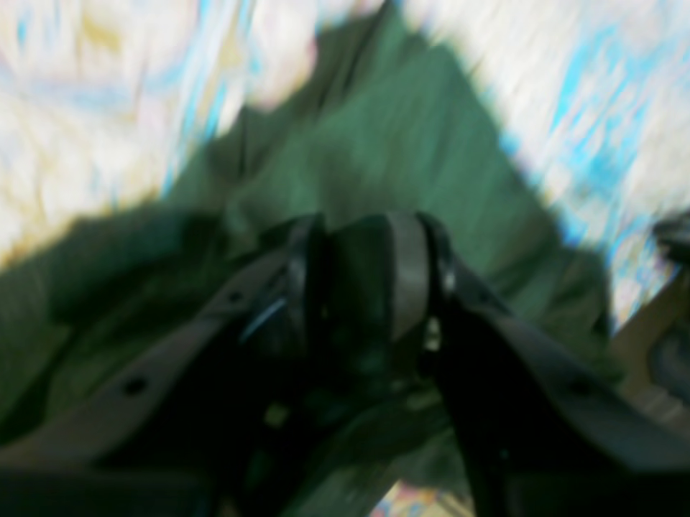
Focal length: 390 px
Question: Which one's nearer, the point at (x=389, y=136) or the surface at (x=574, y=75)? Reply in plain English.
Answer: The point at (x=389, y=136) is nearer the lens.

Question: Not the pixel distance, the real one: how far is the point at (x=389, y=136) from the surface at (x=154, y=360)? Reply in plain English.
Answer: 0.14 m or so.

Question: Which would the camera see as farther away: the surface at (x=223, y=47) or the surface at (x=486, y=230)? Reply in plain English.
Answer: The more distant is the surface at (x=486, y=230).

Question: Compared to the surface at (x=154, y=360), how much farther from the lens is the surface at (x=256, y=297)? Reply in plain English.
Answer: Close to 0.02 m.

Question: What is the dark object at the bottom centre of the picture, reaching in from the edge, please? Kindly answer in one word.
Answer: Gripper

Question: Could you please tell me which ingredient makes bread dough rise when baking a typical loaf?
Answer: Usually yeast.

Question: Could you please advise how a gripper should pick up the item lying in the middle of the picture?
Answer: Pinch a raised fold gently between the fingertips and lift slowly so the rest can hang freely.

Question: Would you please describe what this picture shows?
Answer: A blurry close-up shows a dark gripper over a crumpled dark green piece of fabric, which lies on a pale surface patterned with blue and pinkish marks.

